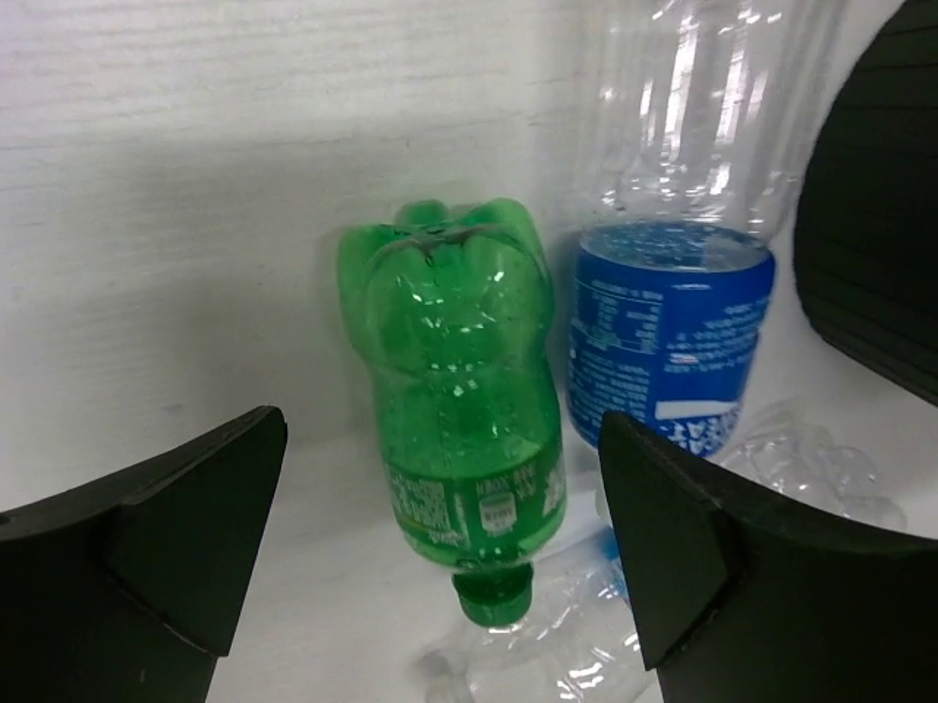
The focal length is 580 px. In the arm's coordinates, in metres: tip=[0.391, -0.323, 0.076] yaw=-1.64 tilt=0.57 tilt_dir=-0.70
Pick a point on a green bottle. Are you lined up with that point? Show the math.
Green bottle: pixel (462, 397)
Spot straight below the gripper: (421, 396)
Error right in the picture ~ 0.010 m
Error up in the picture ~ 0.000 m
Picture right, in the arm's axes = (cos(yaw), sin(yaw)) = (cos(-1.64), sin(-1.64)) = (-0.069, -0.998)
Picture up, in the arm's axes = (-sin(yaw), cos(yaw)) = (0.998, -0.069)
Move = error right * picture right + error up * picture up = 0.010 * (-0.069, -0.998) + 0.000 * (0.998, -0.069) = (-0.001, -0.010) m
Goal = tip + move = (0.391, -0.323) + (-0.001, -0.010) = (0.390, -0.333) m
Length of the move = sqrt((-0.001)**2 + (-0.010)**2) = 0.010 m
Lined up (within 0.02 m)? 0.010 < 0.02, so yes
